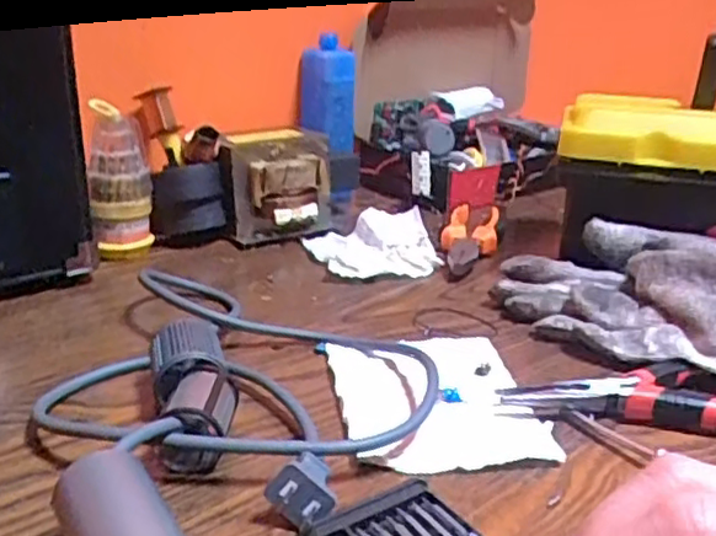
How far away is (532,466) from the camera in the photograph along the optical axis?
0.369 meters

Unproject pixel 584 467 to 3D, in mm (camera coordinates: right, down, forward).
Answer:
(111, 98, 371)

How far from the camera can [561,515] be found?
13.46 inches

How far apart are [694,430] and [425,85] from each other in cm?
69.6

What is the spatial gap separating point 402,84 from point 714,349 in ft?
2.133

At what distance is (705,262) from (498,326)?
0.449ft

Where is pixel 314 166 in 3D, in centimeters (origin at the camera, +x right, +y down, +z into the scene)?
(-3.6, -8.3, 62.0)

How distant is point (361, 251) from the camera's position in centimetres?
61.2

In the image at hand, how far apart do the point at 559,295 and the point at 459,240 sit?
0.121 metres

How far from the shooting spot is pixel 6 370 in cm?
43.3

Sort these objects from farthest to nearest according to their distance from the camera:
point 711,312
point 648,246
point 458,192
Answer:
point 458,192, point 648,246, point 711,312

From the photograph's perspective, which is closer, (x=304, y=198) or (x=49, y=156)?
(x=49, y=156)

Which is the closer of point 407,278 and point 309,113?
point 407,278

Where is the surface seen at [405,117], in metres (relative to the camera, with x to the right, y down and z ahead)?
(0.046, -0.147, 0.741)

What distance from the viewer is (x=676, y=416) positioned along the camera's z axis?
0.406 metres

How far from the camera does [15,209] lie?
0.482 m

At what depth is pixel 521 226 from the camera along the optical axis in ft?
2.321

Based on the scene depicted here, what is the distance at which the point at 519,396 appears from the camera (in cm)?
41.0

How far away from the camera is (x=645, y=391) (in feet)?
1.346

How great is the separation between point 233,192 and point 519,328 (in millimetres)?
255

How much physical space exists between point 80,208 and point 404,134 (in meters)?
0.347

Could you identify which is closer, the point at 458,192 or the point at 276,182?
the point at 276,182

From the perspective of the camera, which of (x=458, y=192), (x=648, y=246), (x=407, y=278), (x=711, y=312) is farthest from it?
(x=458, y=192)
